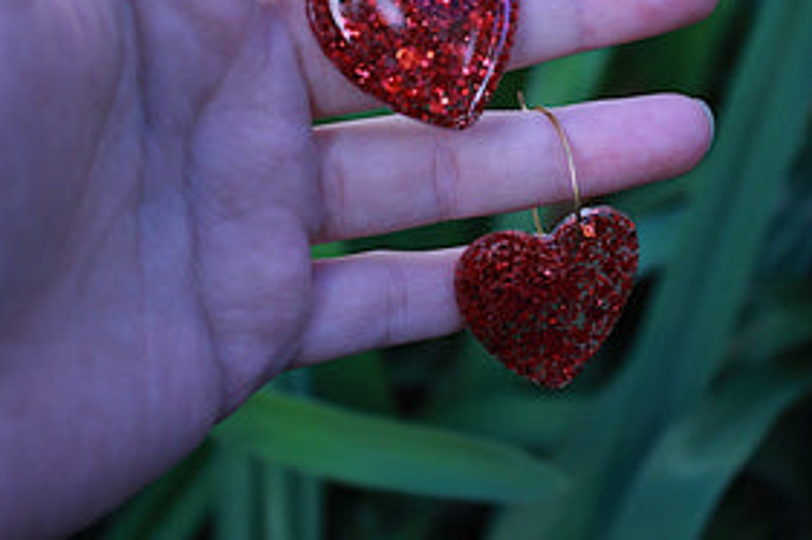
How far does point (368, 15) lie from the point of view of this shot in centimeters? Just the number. 26.5
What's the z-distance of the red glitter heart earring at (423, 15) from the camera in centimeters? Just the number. 26.9
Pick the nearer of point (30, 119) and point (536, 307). point (30, 119)
